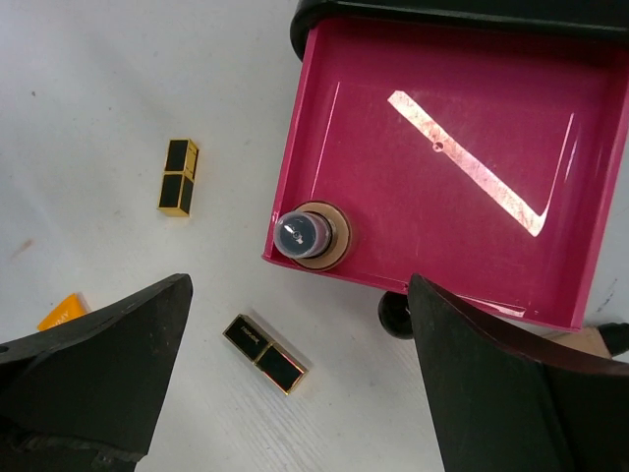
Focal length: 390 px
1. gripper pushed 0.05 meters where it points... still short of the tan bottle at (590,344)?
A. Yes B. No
B
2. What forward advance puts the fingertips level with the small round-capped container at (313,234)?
19 millimeters.
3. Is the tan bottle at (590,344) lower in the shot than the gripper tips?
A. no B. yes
B
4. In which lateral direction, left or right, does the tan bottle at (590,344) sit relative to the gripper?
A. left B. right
B
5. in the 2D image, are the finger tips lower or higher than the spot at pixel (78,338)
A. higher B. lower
A
